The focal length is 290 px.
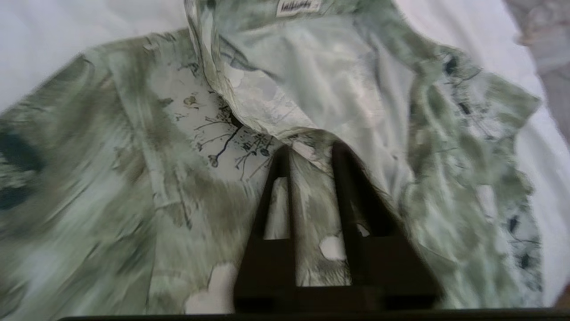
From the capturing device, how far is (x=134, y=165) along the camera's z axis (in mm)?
214

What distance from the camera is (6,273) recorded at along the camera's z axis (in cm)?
17.2

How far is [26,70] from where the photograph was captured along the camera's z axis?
201 mm

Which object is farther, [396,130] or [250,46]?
[396,130]

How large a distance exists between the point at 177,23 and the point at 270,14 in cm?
8.6

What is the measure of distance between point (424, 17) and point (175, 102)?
386mm

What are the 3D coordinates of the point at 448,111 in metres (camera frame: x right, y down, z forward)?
(0.209, -0.068, 0.372)

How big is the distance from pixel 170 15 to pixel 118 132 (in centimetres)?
10.5

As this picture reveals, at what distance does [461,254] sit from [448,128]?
153 mm

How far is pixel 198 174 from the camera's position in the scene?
23.0cm

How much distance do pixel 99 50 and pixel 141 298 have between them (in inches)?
7.02

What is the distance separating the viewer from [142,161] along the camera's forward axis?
21.7 centimetres

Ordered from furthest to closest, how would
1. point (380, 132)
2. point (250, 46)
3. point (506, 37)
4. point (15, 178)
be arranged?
point (506, 37), point (380, 132), point (250, 46), point (15, 178)

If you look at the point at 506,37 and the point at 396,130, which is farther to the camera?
the point at 506,37

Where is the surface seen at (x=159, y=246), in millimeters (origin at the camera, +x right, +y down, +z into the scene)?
(-91, 59, 207)

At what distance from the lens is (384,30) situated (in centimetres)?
32.6

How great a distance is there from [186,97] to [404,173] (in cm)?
23.9

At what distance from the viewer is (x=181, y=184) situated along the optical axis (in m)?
0.225

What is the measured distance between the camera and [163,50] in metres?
0.226

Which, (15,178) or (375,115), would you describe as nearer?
(15,178)

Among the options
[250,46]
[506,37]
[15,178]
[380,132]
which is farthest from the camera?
[506,37]

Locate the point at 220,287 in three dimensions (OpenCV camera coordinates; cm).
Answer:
(-4.8, 9.1, 21.2)

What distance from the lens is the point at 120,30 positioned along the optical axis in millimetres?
220
